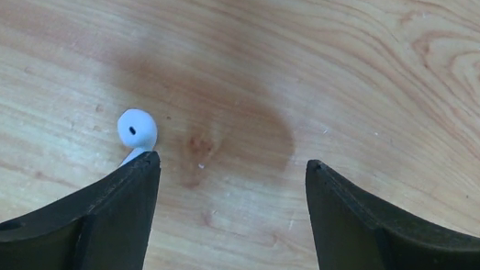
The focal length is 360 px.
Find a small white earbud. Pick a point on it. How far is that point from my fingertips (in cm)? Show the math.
Where the fingertips would meet: at (229, 164), depth ≈ 14.9 cm
Small white earbud: at (137, 126), depth ≈ 15.3 cm
Forward = object depth − fingertip depth = 15.3 − 14.9 = 0.4 cm
Right of the fingertips ≈ -4.0 cm
Down from the fingertips ≈ -1.6 cm
Straight-line distance = √(forward² + right² + down²) = √(0.4² + (-4.0)² + (-1.6)²) = 4.3 cm
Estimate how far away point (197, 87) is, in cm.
15.4
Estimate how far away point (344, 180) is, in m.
0.115
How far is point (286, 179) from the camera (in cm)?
17.0
